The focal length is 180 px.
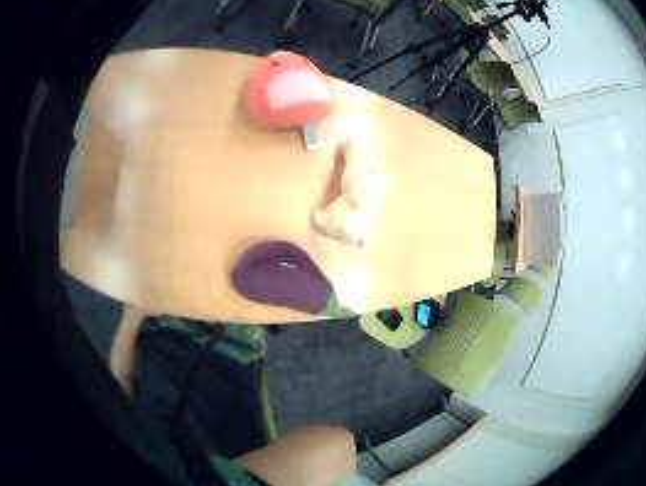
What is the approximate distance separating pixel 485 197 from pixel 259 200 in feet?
2.198

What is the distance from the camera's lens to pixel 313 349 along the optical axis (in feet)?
4.292

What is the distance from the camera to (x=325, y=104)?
0.676 ft

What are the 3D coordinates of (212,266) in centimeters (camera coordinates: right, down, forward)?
(-16.9, 3.8, 26.6)

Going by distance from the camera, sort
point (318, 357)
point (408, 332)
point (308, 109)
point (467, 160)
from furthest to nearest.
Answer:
point (318, 357) → point (408, 332) → point (467, 160) → point (308, 109)

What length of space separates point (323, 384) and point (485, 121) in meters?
3.360

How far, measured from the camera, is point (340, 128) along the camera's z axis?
0.294 meters

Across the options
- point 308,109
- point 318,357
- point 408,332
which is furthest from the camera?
point 318,357

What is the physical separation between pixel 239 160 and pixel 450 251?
1.698 feet

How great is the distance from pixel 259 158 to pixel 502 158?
2.807 meters

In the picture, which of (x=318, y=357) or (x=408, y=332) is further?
(x=318, y=357)

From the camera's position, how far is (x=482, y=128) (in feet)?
4.662

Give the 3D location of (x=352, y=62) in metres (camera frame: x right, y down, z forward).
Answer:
(0.155, -1.248, 0.908)

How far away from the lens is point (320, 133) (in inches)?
11.21

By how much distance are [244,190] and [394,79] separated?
1.583 m

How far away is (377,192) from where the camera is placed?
0.832ft

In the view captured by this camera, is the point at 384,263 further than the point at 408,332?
No

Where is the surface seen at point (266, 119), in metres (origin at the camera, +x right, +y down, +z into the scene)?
(-0.081, -0.162, 0.212)

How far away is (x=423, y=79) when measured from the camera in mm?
1121

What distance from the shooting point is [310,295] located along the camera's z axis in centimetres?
25.9

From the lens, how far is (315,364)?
4.352ft

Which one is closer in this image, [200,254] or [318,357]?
[200,254]

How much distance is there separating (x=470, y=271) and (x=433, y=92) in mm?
1708
